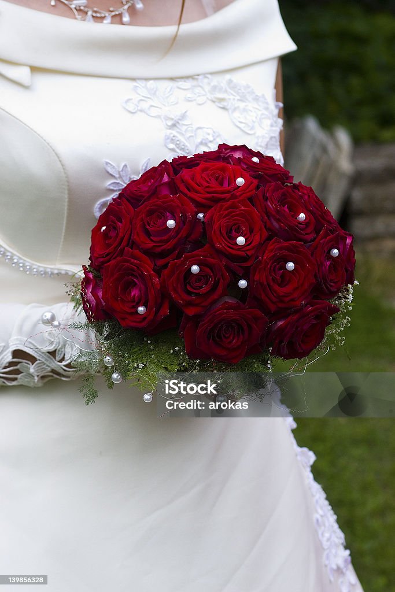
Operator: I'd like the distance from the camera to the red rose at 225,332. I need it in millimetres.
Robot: 808
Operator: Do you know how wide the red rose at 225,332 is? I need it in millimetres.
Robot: 69
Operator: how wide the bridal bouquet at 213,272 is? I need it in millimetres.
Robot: 233
